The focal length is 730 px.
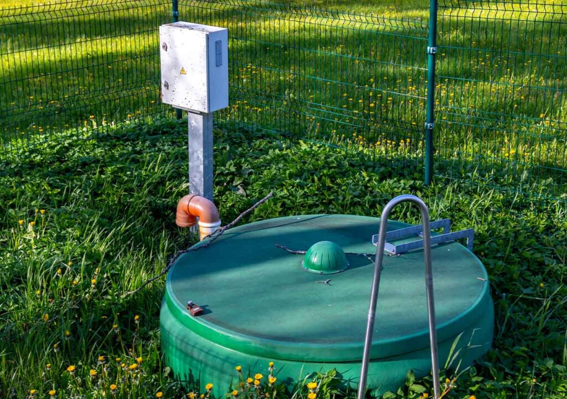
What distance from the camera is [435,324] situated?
10.1 ft

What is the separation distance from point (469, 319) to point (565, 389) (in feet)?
1.80

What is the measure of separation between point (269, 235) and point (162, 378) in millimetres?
1215

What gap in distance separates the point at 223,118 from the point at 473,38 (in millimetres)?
4880

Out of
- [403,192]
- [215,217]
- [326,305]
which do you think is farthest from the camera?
[403,192]

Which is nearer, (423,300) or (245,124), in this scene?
(423,300)

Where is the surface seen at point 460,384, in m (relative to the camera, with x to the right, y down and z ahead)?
(0.82, 0.86, 3.41)

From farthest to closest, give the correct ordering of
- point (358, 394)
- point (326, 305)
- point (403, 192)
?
1. point (403, 192)
2. point (326, 305)
3. point (358, 394)

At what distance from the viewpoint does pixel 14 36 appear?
11805 mm

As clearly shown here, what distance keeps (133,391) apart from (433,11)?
360cm

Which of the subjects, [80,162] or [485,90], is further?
[485,90]

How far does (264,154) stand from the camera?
21.2ft

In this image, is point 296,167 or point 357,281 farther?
point 296,167

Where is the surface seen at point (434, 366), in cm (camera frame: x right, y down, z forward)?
(60, 66, 290)

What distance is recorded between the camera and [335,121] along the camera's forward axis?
266 inches

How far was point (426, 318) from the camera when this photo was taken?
3.49 m

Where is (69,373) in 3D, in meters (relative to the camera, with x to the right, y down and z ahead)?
(-1.07, 0.87, 3.65)

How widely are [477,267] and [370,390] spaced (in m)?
1.14

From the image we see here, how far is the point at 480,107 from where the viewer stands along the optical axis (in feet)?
25.2

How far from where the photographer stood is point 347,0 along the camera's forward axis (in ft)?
49.4

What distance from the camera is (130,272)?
15.1 feet

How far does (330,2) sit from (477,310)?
12.2 metres

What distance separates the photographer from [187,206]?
4.89 meters
